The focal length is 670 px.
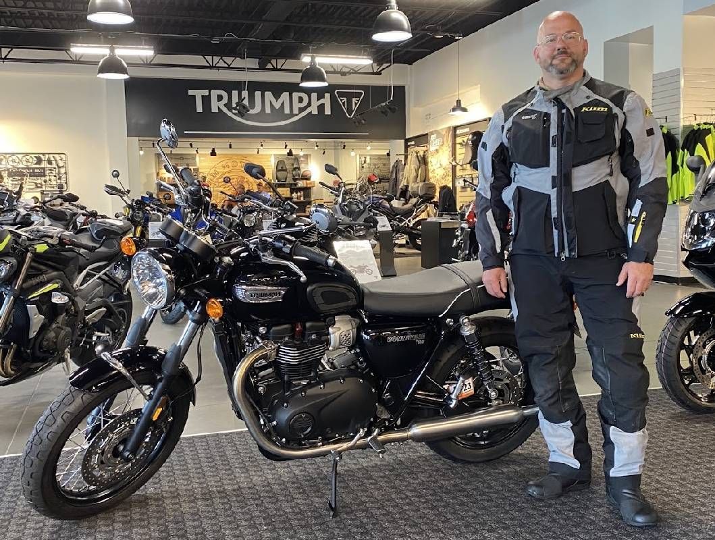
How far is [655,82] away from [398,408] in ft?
23.3

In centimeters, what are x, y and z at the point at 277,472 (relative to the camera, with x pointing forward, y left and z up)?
(255, 31, -77)

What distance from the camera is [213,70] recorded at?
14.4 m

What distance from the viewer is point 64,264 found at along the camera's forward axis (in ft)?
11.2

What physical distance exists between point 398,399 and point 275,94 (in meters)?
13.2

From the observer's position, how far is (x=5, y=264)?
10.0ft

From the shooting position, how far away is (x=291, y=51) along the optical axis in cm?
1409

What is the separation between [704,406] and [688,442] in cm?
39

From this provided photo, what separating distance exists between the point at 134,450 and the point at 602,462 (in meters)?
1.72

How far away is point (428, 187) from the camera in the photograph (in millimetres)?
11422

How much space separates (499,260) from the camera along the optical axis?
229 cm

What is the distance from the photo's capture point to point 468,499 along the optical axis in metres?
2.29

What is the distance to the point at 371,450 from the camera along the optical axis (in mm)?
2773

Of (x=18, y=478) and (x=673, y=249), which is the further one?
(x=673, y=249)

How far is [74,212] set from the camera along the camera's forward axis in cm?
526

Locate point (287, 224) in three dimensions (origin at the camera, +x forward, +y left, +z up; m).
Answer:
(3.05, 0.32, 0.21)

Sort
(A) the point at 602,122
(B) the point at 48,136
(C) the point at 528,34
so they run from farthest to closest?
(B) the point at 48,136
(C) the point at 528,34
(A) the point at 602,122

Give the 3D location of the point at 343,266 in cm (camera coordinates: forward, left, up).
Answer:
(217, 5, 1)

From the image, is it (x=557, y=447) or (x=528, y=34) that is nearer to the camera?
(x=557, y=447)

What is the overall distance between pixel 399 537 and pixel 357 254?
11.1ft

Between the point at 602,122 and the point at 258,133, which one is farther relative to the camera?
the point at 258,133

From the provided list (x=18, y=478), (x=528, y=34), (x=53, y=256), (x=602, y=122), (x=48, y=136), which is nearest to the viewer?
(x=602, y=122)

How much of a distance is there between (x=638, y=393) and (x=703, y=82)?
6.75m
